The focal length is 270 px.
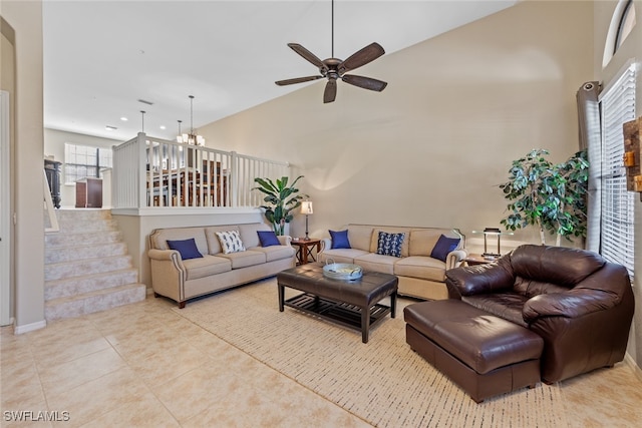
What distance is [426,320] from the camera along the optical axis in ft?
7.17

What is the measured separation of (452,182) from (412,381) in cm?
304

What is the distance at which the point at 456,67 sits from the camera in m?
4.12

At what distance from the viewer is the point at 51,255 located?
3672 mm

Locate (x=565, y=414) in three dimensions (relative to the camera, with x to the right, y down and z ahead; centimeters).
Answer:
(154, 126, 171)

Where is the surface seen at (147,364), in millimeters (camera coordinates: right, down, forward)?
(-1446, 1258, 2264)

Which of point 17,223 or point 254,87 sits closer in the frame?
point 17,223

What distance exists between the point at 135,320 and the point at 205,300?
33.0 inches

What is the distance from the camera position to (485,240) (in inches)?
143

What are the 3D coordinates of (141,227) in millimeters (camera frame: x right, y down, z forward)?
(-2612, 190, 3951)

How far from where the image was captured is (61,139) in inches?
351

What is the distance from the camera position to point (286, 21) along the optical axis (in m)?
3.82

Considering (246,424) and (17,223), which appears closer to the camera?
(246,424)

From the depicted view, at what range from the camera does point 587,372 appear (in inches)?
83.4

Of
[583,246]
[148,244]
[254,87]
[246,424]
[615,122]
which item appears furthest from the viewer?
[254,87]

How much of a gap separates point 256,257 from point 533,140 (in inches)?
168

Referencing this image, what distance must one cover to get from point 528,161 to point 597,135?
2.33ft

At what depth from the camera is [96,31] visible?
3936 millimetres

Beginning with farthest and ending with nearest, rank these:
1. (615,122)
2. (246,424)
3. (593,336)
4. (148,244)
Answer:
(148,244)
(615,122)
(593,336)
(246,424)

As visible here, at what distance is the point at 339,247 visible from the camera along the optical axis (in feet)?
15.5

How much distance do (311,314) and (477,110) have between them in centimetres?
368

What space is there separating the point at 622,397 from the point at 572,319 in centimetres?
64

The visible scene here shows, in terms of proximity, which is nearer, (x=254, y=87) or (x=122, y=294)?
(x=122, y=294)
